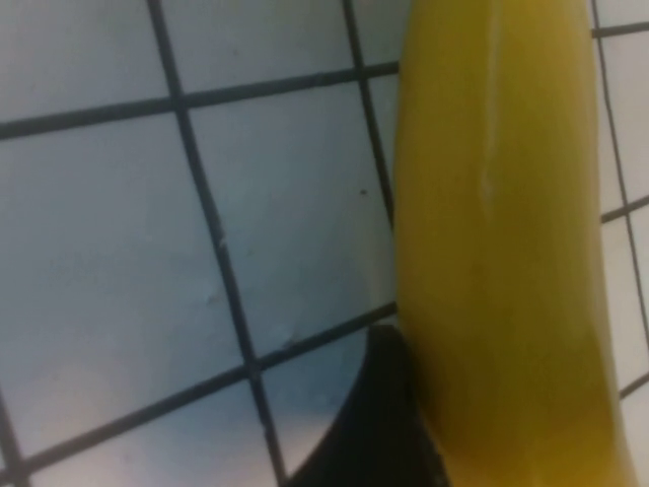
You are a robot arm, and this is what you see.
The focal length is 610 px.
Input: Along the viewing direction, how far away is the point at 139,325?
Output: Looks like 10.6cm.
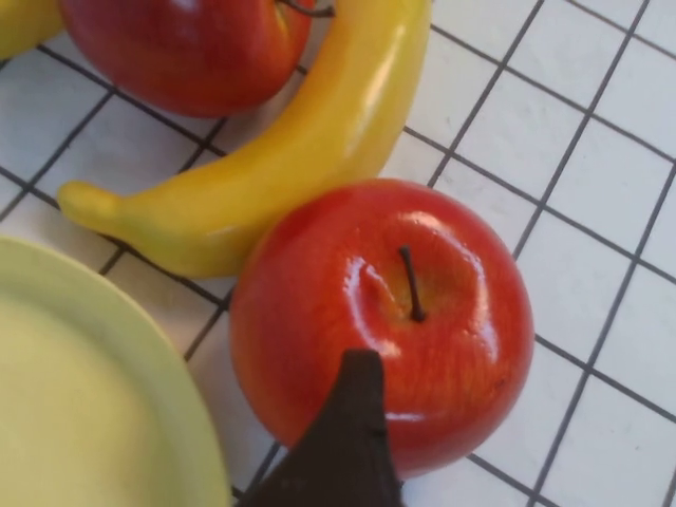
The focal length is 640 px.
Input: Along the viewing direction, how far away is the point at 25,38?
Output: Looks like 22.6cm.
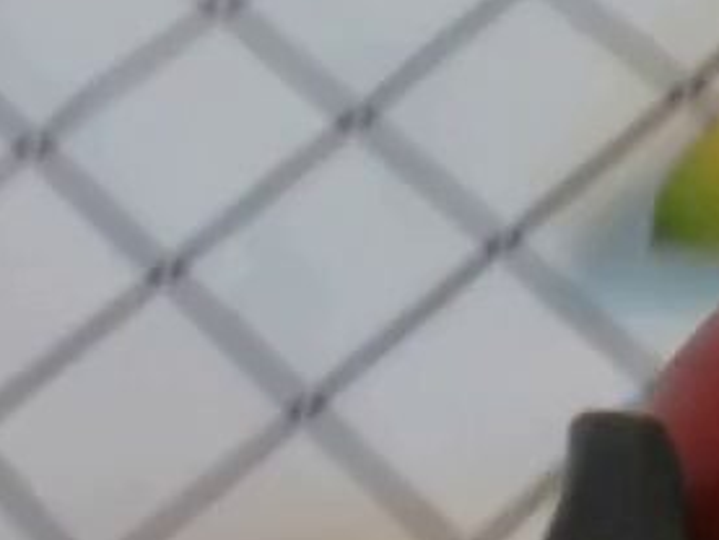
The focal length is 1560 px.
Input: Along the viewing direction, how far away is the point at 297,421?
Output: Looks like 28.3cm.
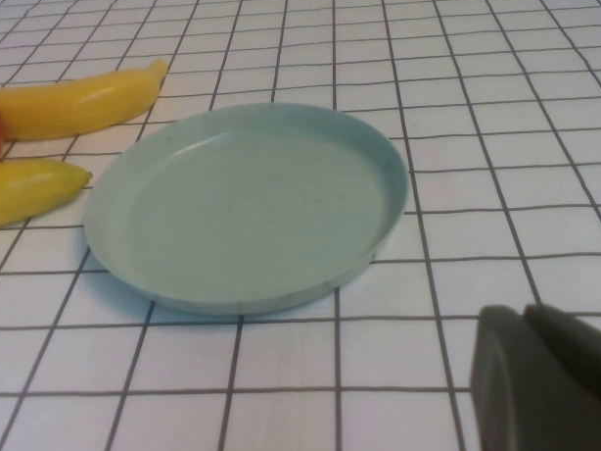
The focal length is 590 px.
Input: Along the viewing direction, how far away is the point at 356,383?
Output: Looks like 26.7cm.
